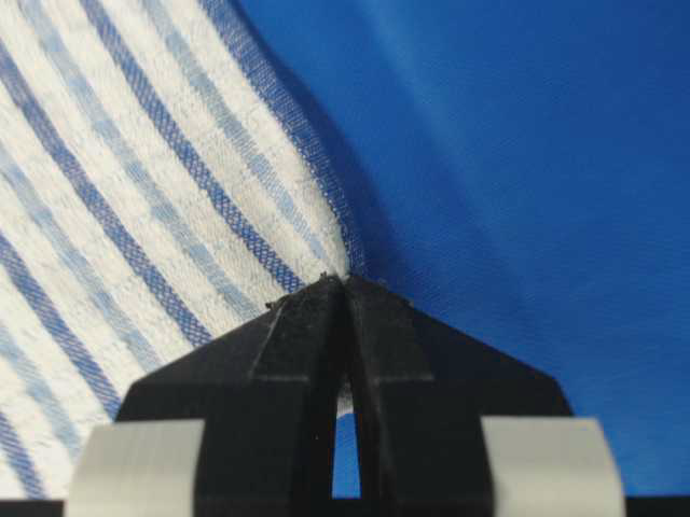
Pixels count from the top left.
Query: Estimate depth: the spot at pixel [125, 116]. I need it in mm. A rough figure will do. Digits only.
Result: 177
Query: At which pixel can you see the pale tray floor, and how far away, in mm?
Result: Not in frame.
Query: Let me know the depth of the spot at pixel [457, 283]. I need it in mm. A rough figure will do. Digits only.
Result: 175
